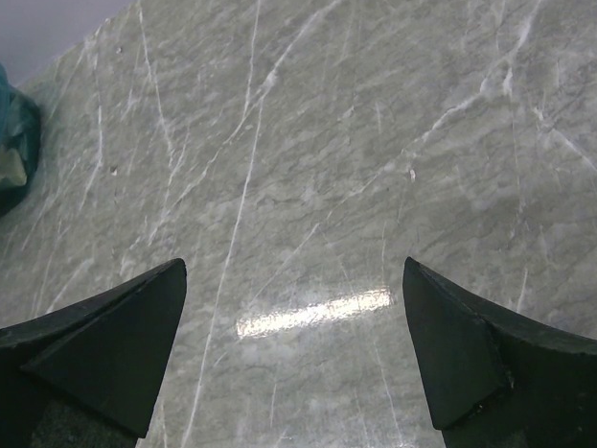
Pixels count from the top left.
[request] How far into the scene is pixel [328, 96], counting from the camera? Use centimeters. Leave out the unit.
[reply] 33.8
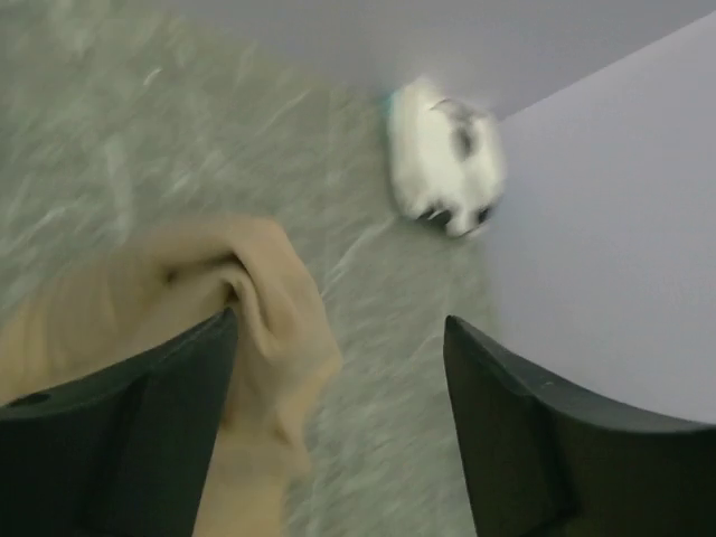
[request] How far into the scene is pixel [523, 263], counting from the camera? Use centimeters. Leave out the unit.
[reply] 80.6
